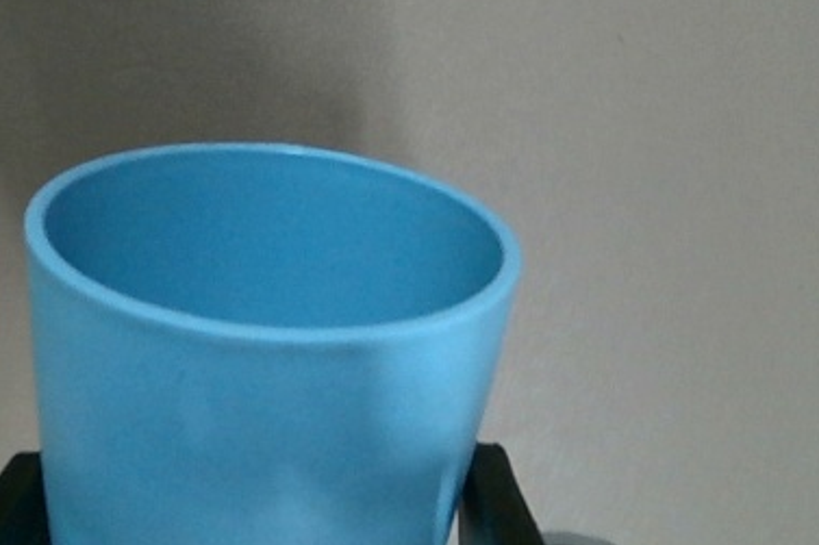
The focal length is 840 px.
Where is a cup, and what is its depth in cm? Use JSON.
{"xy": [220, 478], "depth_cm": 11.7}
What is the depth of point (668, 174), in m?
0.223
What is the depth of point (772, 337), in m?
0.228
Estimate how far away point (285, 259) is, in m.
0.180
